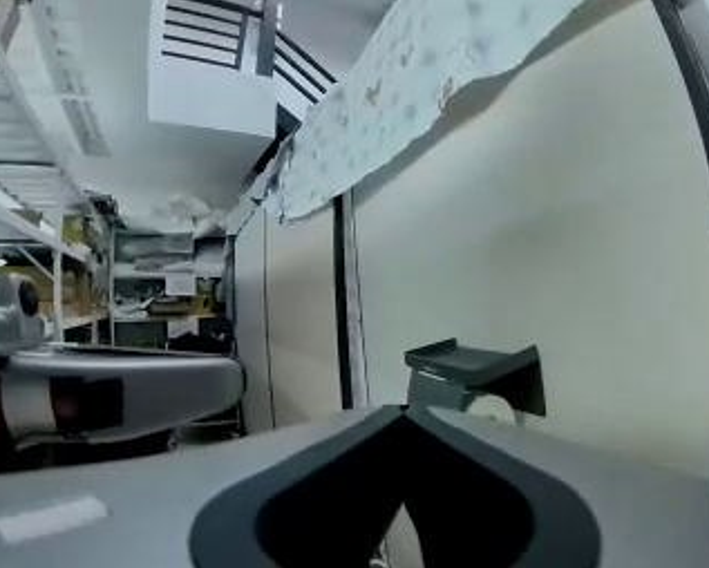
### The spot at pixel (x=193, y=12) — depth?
261 cm

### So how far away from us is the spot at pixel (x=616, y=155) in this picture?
25 cm

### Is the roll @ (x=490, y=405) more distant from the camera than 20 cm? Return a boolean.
true

